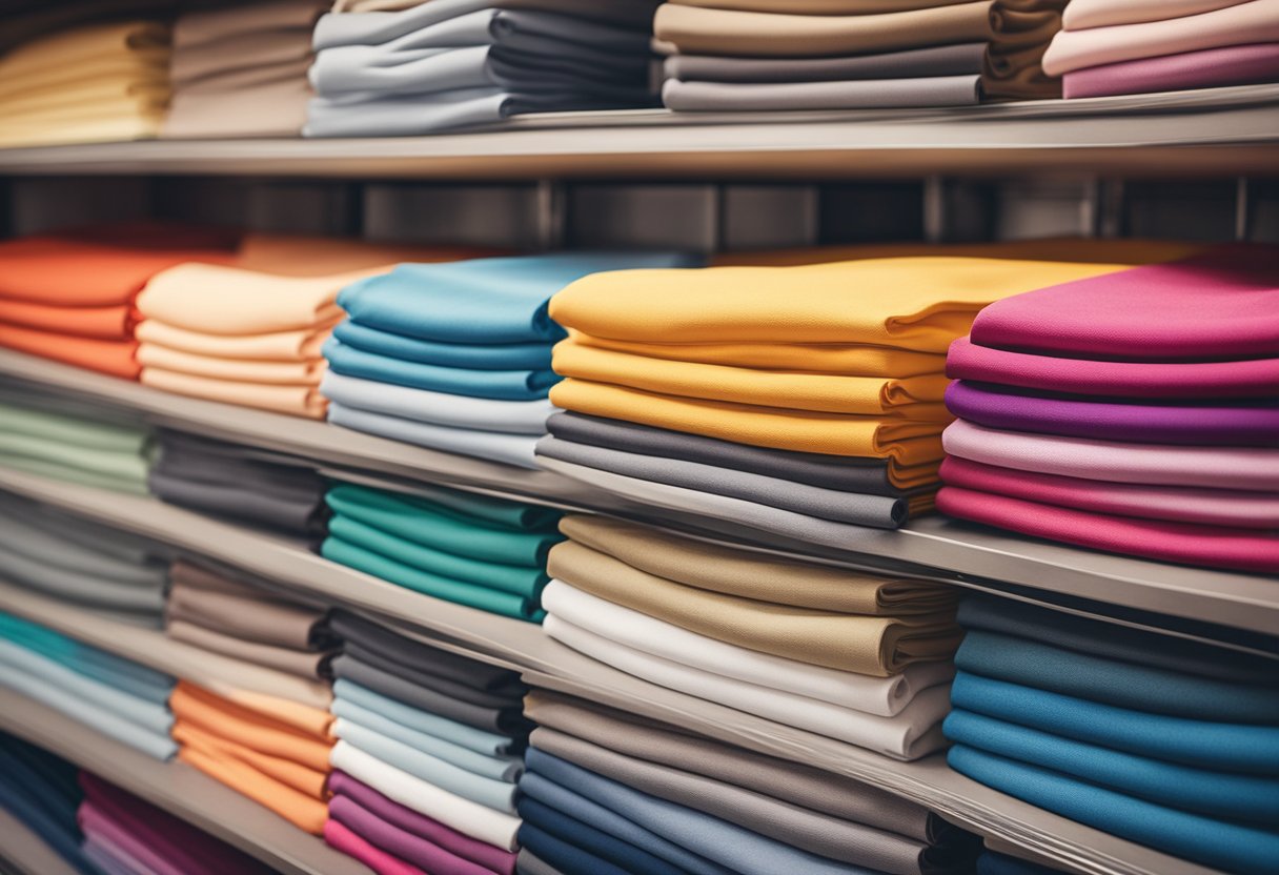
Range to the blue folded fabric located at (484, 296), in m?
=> 1.446 m or so.
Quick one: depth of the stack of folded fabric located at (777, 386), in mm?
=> I'd estimate 1199 mm.
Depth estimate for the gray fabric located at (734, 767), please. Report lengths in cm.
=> 129.0 cm from the camera.
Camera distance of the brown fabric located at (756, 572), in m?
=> I'd say 1.258 m.
